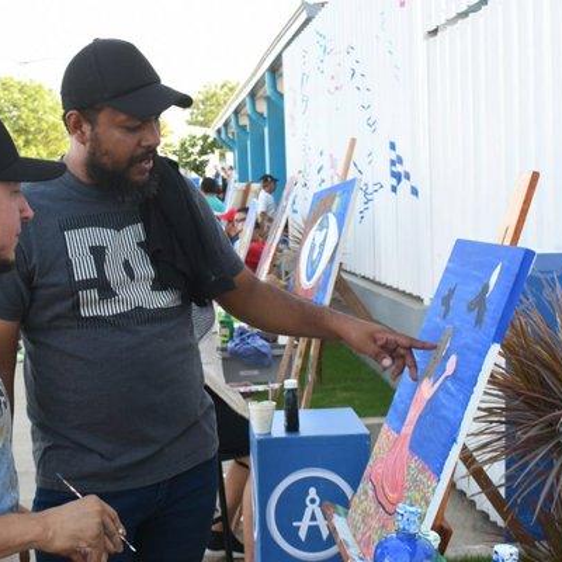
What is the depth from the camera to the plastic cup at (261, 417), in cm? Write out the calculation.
Edge pixels: (261, 400), (261, 435)
Physical span parallel to the image plane ≈ 12.6 cm
Span in the image = 435 - 400 = 35 px
Focal length ≈ 940 px
Distance = focal length × physical span / span in the image = 940 × 12.6 / 35 = 338.4 cm
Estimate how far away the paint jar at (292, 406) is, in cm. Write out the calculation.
Edge pixels: (291, 378), (292, 433)
Physical span parallel to the image plane ≈ 20.2 cm
Span in the image = √((292 - 291)² + (433 - 378)²) = 55 px
Distance = focal length × physical span / span in the image = 940 × 20.2 / 55 = 345.2 cm
